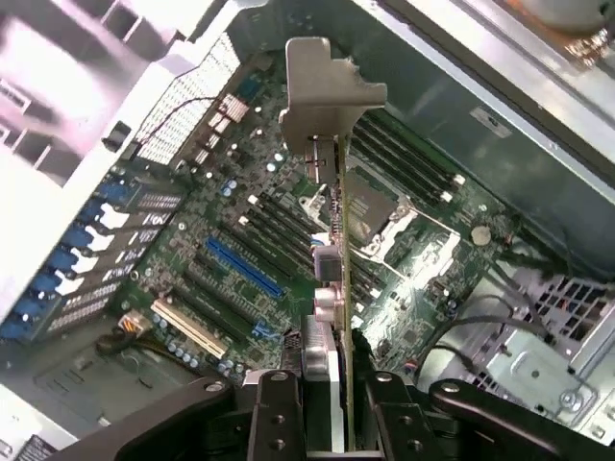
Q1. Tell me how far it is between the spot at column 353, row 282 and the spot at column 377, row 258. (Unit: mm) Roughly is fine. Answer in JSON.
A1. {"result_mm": 34}

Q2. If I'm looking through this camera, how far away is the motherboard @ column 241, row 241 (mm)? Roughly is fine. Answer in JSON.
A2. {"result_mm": 370}

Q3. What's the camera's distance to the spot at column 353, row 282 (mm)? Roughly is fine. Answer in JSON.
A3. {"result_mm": 376}

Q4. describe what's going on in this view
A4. A black gripper is holding an expansion card edge-on, with its metal bracket at the far end. Below it is an open computer case with a green motherboard, several slots and some cabling. The card isn't seated in a slot.

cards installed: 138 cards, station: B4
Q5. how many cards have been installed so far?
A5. 138 cards have been installed.

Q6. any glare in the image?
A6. Yes, bright glare on shiny parts.

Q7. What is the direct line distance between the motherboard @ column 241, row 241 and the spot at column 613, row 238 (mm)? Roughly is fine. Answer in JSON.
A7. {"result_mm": 305}

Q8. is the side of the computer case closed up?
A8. No, the case is open and its insides are exposed.

